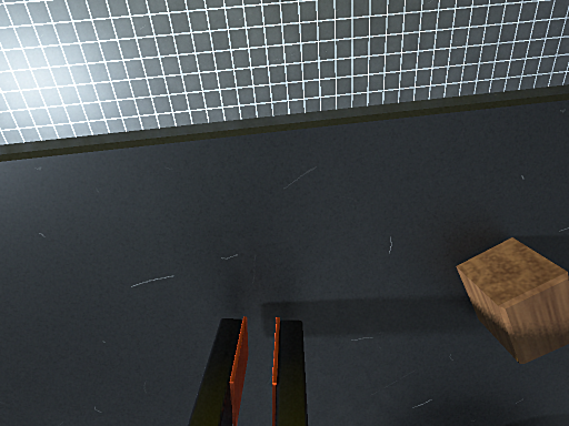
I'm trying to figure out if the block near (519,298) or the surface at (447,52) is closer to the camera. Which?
the block near (519,298)
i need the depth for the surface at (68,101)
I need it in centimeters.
65.1 centimeters
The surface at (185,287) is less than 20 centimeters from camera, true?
yes
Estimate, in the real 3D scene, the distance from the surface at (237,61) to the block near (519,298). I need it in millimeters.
676 millimeters
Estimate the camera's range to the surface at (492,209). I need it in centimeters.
12.3 centimeters
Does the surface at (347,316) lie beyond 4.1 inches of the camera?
yes
